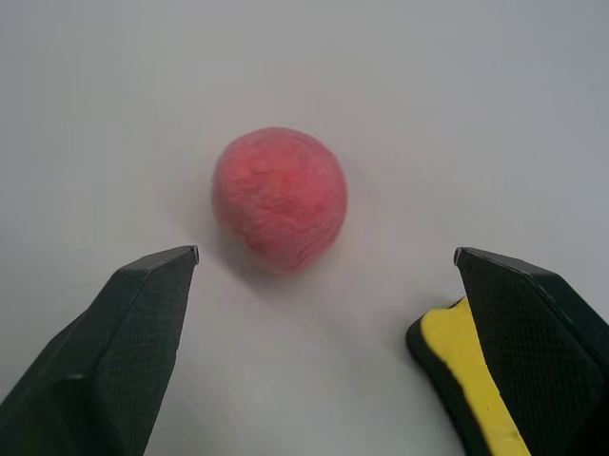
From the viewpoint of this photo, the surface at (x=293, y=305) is 18.9 cm away.
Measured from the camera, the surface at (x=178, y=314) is 8.9 cm away.
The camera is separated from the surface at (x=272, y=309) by 18.7 cm.
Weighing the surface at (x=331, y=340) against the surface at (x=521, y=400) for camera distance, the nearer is the surface at (x=521, y=400).
